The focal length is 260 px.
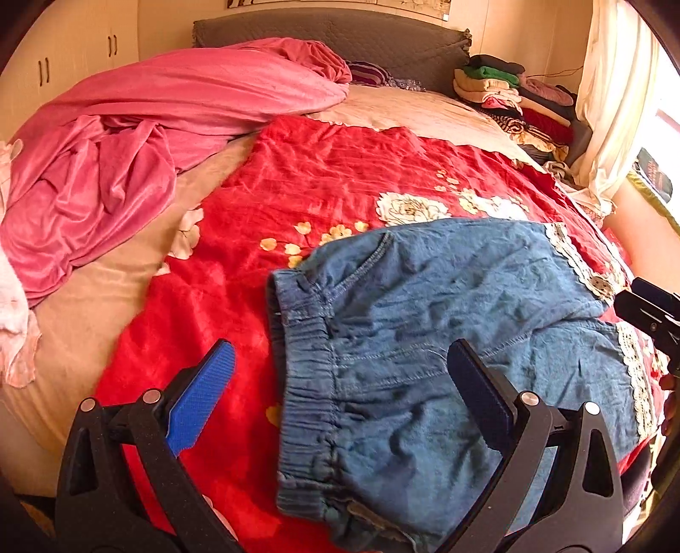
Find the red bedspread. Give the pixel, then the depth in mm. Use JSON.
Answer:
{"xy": [332, 179], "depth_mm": 396}

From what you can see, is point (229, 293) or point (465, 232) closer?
point (229, 293)

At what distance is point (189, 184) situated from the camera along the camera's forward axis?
398mm

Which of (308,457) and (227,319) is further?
(227,319)

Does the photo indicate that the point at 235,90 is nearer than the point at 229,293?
No

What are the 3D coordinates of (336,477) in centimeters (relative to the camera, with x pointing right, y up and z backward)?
(-0.2, -12.4, -12.2)

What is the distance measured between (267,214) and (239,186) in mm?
95

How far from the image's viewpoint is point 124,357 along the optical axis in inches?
6.43

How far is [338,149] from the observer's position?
486mm

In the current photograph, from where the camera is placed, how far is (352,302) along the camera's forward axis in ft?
0.732

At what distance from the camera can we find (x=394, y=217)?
12.68 inches

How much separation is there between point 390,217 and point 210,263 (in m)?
0.221

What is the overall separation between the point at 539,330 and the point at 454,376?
0.659 ft

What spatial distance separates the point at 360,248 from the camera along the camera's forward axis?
255 millimetres

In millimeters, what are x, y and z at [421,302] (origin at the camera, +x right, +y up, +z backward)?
(74, -28, -228)

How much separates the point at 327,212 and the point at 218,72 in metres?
0.428

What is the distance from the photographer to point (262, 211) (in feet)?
0.966

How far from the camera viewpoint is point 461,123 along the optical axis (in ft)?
2.927
